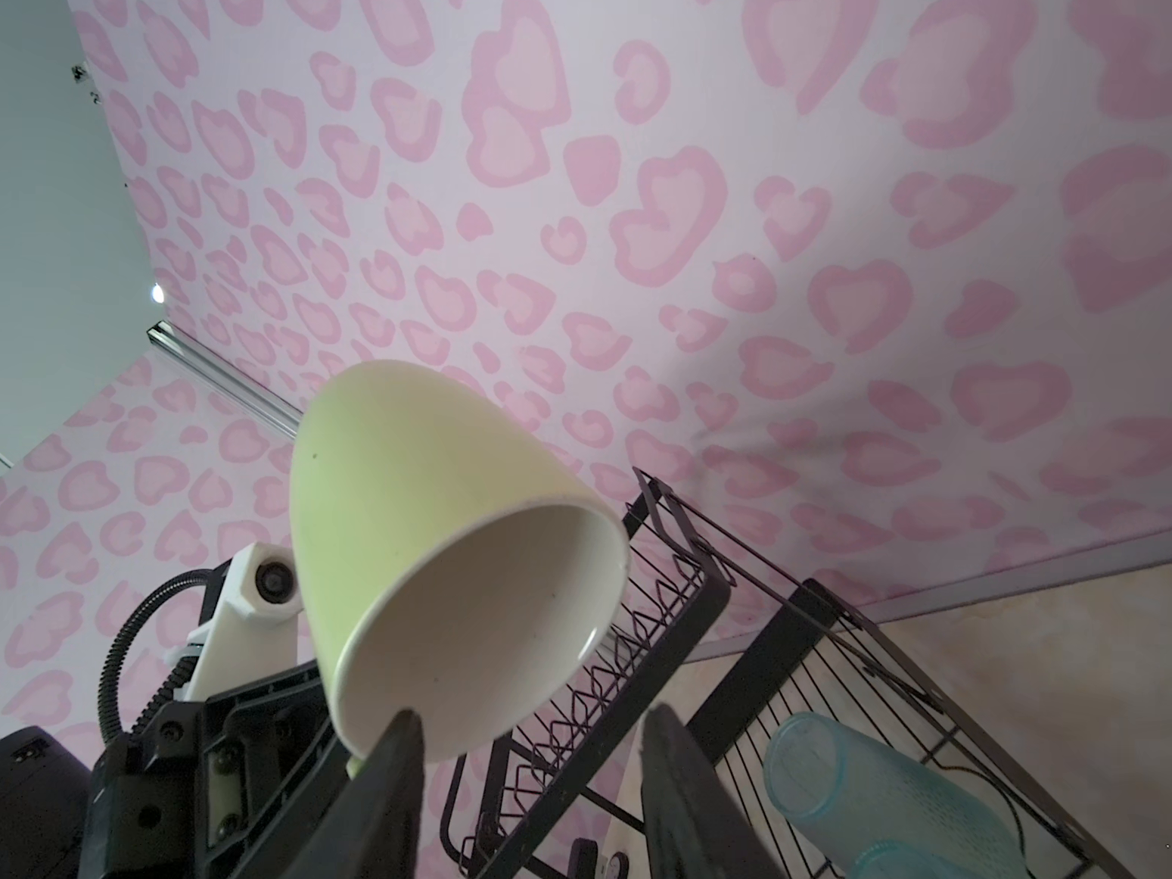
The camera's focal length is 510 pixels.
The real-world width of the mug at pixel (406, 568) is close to 7.8 cm.
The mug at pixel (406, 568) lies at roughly 10.3 cm from the camera.
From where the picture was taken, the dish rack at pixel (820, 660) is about 49.1 cm away.
